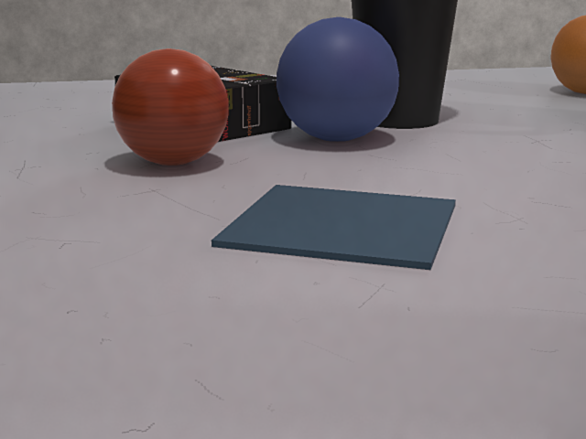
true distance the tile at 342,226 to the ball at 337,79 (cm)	13.6
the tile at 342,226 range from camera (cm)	33.1
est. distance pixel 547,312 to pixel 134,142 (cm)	22.2
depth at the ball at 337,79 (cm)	44.5
